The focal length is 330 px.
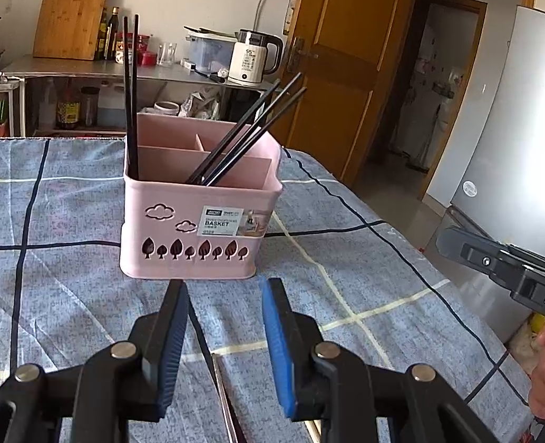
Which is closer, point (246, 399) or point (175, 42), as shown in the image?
point (246, 399)

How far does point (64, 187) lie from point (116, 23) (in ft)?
4.079

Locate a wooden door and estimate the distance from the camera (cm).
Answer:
(348,20), 139.7 cm

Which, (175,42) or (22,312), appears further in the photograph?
(175,42)

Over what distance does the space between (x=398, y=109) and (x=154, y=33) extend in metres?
2.741

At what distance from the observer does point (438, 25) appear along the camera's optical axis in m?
2.790

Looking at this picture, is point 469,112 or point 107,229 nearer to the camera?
point 107,229

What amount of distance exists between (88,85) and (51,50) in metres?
0.259

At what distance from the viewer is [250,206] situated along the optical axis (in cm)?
29.7

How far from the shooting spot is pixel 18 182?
1.139 ft

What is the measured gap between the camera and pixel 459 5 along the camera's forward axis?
2172 millimetres

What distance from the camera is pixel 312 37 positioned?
53.74 inches

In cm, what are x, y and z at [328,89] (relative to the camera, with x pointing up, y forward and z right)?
(68.4, 158.9, 31.1)

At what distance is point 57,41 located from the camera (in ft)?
3.415

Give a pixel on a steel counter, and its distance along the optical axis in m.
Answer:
[101, 68], 1.024 m

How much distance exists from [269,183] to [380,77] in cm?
173.8

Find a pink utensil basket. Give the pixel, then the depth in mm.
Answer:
(195, 222), 288 mm

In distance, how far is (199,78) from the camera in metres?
1.204

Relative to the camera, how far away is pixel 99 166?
0.440m

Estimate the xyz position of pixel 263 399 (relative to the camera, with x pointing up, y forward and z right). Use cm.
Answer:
(-14.2, 23.1, -0.3)
